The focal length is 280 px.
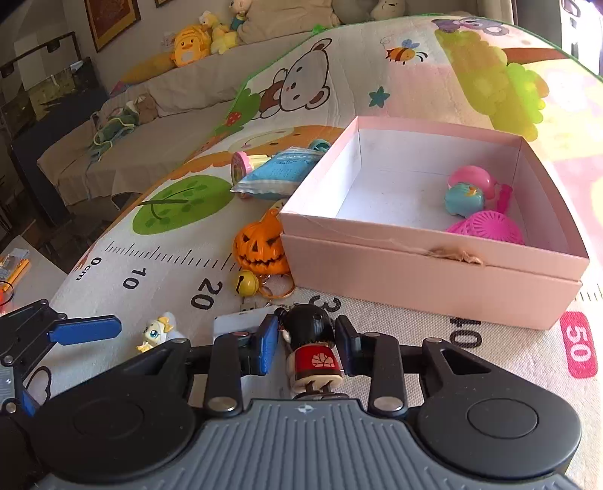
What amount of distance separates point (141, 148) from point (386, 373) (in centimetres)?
126.4

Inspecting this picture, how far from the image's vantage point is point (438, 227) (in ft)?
0.758

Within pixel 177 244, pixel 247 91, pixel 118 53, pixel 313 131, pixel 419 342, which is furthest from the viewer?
pixel 118 53

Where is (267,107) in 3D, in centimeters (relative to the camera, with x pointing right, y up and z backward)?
(-10.2, 39.1, -67.0)

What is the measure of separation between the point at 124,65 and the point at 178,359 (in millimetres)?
2466

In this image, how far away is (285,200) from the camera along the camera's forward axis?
24.9cm

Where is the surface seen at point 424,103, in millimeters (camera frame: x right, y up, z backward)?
(195, 248, -384)

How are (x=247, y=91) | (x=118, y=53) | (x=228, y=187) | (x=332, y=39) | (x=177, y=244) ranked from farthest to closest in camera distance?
(x=118, y=53), (x=247, y=91), (x=332, y=39), (x=228, y=187), (x=177, y=244)

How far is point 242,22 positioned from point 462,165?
1360 mm

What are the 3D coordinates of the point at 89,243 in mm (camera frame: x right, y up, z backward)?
(-1044, 56, -1067)

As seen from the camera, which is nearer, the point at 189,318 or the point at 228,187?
the point at 189,318

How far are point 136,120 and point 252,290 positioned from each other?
1.711 meters

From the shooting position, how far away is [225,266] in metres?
0.246

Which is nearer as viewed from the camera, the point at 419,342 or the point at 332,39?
the point at 419,342

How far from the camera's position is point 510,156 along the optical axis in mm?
231

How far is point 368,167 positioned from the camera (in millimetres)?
319

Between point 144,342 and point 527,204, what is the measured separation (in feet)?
1.138

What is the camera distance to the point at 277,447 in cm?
4.4

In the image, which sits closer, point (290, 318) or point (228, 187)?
point (290, 318)

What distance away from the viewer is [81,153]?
143.7cm

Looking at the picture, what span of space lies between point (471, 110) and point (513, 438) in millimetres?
446

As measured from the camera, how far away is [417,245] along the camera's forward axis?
142 mm

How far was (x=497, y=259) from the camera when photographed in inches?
4.90
